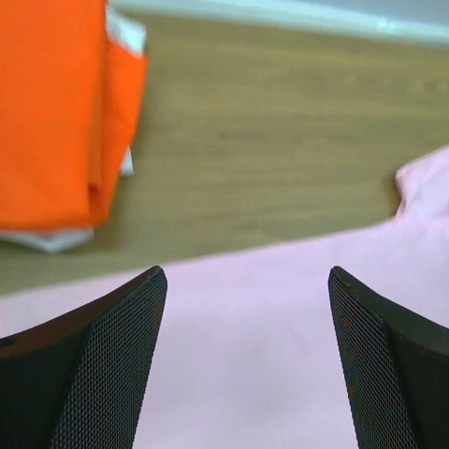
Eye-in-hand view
(1) Along the line the hand is pointing, how far ahead of the fingertips does the pink cloth at x=246, y=376 lie?
Solution: 1.5 centimetres
